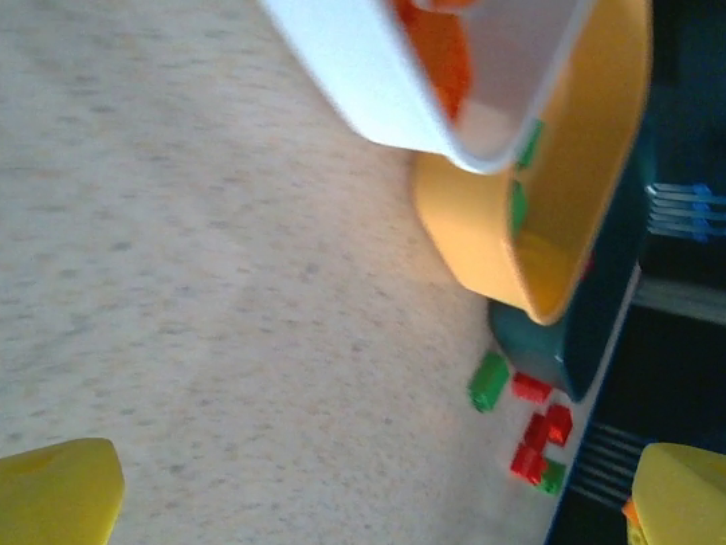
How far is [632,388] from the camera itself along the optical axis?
85.7 cm

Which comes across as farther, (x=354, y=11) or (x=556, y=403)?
(x=556, y=403)

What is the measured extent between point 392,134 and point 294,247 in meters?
0.067

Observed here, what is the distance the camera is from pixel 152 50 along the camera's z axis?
0.563 ft

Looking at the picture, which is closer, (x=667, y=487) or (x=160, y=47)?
(x=667, y=487)

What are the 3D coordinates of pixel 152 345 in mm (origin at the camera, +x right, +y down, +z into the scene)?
(-78, 27, 194)

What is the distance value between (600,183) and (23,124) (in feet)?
1.214

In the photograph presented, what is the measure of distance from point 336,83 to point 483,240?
0.115 metres

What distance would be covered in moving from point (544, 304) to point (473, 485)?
0.724ft

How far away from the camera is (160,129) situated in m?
0.179

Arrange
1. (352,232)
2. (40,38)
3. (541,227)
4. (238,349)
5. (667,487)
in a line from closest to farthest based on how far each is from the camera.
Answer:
(667,487) → (40,38) → (238,349) → (352,232) → (541,227)

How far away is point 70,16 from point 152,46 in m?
0.025

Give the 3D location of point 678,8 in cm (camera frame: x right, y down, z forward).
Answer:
(29.1, -24.4, 47.6)

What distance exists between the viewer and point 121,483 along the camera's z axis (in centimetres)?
9.6

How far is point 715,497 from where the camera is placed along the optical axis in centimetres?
7.2

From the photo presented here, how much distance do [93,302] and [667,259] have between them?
87.6 centimetres

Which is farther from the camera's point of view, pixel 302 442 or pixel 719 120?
pixel 719 120

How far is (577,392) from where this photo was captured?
464mm

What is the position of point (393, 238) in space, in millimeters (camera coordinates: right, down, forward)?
(18, -20, 300)

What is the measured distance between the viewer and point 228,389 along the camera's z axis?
0.227 meters

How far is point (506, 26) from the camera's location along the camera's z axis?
10.94 inches

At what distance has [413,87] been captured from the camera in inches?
6.87

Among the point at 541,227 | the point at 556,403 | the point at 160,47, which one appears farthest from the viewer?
the point at 556,403
